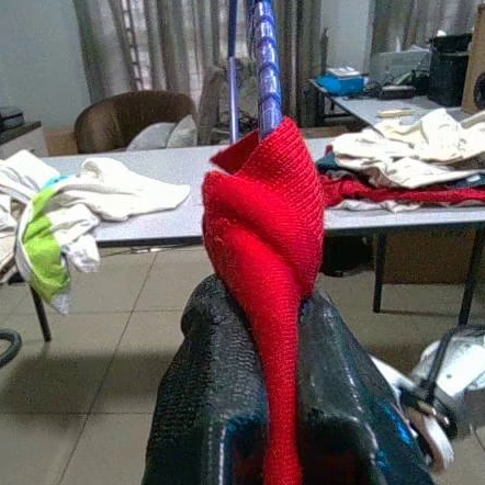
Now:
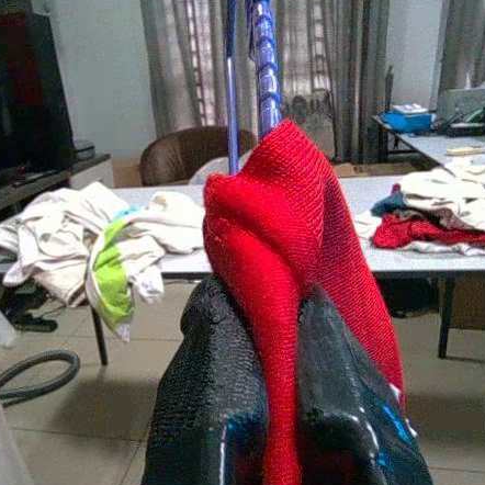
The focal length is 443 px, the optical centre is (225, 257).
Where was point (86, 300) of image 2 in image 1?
[17, 273]
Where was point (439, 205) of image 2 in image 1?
[368, 164]
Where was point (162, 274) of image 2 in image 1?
[98, 243]
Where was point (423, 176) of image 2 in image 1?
[353, 136]
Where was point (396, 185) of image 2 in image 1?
[329, 147]
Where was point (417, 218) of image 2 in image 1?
[348, 178]
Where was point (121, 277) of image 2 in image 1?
[53, 247]
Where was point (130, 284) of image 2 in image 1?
[63, 255]
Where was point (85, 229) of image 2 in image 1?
[12, 200]
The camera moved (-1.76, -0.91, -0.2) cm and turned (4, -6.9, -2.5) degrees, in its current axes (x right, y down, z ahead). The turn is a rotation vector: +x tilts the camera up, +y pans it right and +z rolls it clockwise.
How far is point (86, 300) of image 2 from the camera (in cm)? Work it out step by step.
Same point in image 1: (17, 273)
Lens distortion: small
With the camera's turn undone = (17, 273) rotated by (-4, 6.9, 2.5) degrees = (77, 295)
Parallax in x = 77 - 86 = -9 px, too small to triangulate
Estimated depth ≈ 86.5 cm
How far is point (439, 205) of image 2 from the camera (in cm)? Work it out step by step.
Same point in image 1: (368, 164)
Lens distortion: small
With the camera's turn undone = (368, 164) rotated by (-4, 6.9, 2.5) degrees = (431, 200)
Parallax in x = 431 - 439 = -8 px, too small to triangulate
Estimated depth ≈ 86.5 cm
